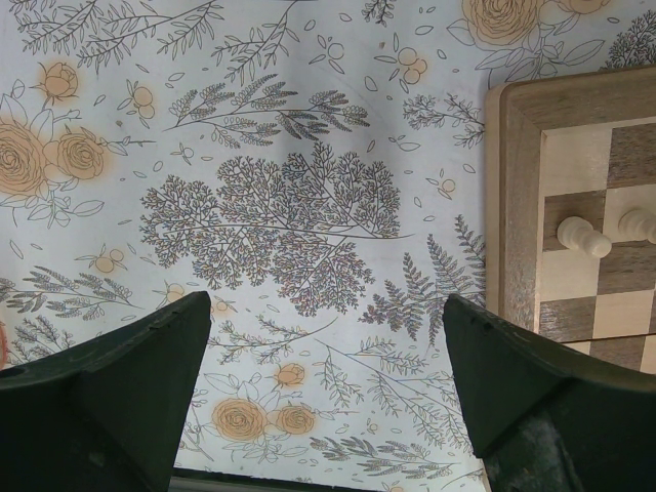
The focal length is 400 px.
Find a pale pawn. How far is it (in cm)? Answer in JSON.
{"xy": [577, 235], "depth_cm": 19.6}
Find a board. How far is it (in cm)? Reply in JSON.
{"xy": [570, 144], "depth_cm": 19.3}
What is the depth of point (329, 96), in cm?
21.2
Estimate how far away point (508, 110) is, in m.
0.188
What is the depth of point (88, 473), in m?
0.075
